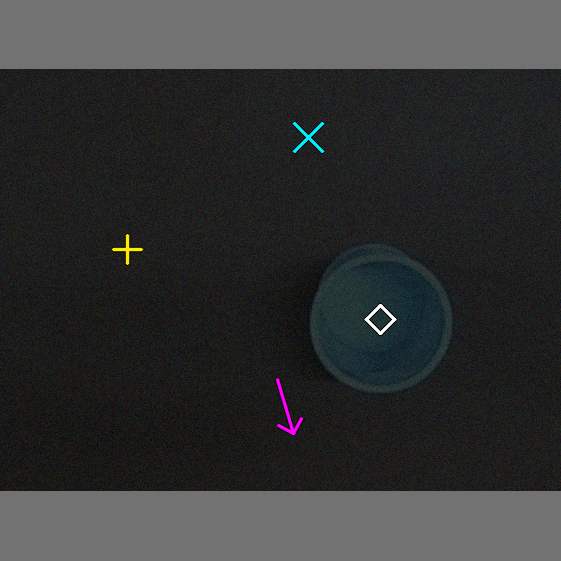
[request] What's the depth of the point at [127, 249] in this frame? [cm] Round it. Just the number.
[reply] 63
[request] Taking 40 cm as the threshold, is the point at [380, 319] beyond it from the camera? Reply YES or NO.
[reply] YES.
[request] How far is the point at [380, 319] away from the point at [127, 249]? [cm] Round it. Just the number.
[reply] 19
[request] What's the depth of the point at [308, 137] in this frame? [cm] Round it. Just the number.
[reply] 61
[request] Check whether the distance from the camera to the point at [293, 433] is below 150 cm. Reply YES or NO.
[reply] YES.
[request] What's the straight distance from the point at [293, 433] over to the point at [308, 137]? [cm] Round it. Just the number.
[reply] 22
